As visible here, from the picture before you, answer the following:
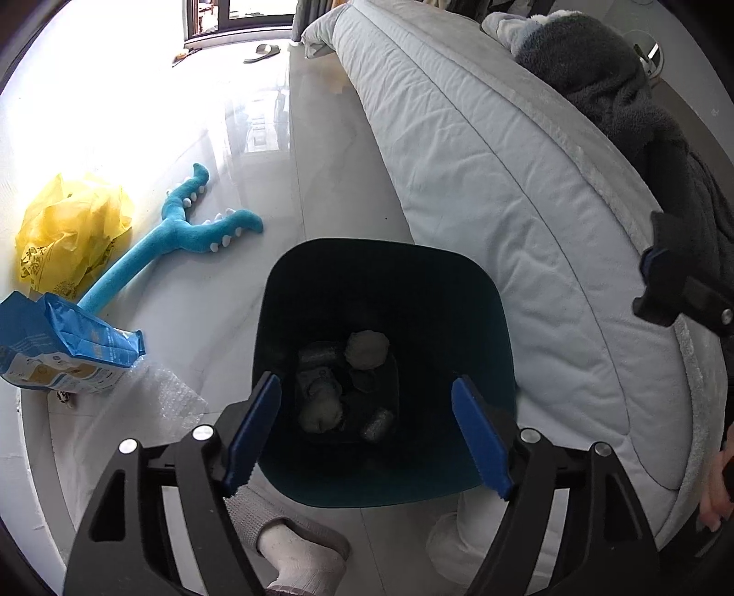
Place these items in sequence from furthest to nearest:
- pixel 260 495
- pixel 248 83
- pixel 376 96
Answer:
pixel 248 83 > pixel 376 96 > pixel 260 495

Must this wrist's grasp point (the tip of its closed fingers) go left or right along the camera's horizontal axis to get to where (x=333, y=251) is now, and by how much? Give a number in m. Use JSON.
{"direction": "left", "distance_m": 0.028}

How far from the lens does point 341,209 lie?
2.014 feet

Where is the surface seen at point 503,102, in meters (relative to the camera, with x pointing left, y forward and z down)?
(-0.138, 0.203, -0.202)

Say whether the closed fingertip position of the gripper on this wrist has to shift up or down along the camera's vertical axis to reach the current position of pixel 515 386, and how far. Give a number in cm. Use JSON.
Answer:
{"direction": "down", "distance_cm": 4.1}

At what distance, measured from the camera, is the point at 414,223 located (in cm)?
37.7

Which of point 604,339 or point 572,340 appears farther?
point 572,340

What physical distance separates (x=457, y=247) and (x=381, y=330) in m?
0.21

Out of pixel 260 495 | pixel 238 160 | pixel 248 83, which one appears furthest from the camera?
pixel 248 83

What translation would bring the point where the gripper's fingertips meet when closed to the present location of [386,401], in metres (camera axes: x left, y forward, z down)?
(-0.036, 0.319, 0.126)

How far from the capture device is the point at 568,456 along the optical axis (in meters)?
0.06

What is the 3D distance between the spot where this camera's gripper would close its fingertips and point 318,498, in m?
0.12

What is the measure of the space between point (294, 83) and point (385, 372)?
109.3 centimetres

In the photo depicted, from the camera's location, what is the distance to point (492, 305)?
10.11 inches

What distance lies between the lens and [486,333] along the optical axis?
269 mm

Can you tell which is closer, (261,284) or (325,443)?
(325,443)

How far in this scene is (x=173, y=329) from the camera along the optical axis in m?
0.44

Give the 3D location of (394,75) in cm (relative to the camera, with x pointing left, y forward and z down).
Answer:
(-4.8, 35.0, -37.7)

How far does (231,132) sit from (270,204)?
357mm

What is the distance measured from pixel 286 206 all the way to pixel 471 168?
0.45 m

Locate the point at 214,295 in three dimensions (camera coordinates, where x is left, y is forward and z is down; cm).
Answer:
(28.5, 48.0, -1.7)

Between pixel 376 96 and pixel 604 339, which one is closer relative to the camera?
pixel 604 339

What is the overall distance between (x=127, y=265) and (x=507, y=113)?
0.65 meters

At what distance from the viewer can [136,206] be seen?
509 mm

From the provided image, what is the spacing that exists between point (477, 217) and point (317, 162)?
0.55 metres

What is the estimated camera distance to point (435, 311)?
339 mm

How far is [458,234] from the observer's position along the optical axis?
0.947ft
